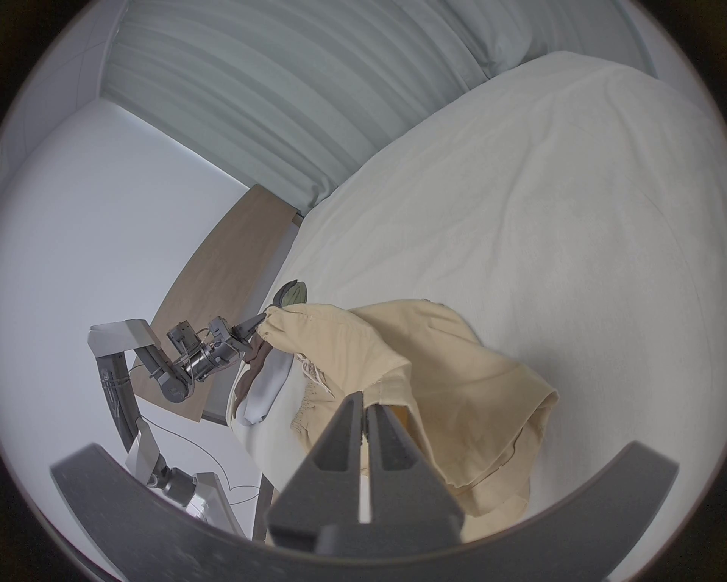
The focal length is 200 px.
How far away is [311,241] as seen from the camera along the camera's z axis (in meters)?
0.917

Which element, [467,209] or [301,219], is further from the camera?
[301,219]

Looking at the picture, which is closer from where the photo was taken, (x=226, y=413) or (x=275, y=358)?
(x=275, y=358)

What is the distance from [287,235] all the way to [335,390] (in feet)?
4.226

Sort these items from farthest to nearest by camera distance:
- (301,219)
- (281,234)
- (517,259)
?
(301,219) → (281,234) → (517,259)

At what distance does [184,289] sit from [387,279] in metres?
1.050

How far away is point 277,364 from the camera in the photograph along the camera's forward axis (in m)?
0.495

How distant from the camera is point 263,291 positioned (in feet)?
3.658

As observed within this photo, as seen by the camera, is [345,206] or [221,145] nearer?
[345,206]

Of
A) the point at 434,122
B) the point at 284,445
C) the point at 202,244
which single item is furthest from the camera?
the point at 202,244

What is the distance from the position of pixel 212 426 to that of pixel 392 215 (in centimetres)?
116.7

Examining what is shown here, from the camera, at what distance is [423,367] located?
0.648 feet

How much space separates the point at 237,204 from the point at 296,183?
424 mm

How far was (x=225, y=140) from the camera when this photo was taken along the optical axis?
0.933m

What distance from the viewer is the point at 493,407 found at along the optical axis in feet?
0.434

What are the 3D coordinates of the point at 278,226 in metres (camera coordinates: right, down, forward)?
(-0.590, -0.452, 1.282)

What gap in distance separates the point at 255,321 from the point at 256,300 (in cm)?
79.1

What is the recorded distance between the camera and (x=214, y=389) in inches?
30.02

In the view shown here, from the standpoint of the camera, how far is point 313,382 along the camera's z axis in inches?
14.20

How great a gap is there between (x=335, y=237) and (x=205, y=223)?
0.981m

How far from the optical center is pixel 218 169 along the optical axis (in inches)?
44.04

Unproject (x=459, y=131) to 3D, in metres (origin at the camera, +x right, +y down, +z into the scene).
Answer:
(0.292, -0.479, 0.452)

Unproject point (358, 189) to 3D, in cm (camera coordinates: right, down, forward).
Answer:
(-1.9, -46.2, 83.4)
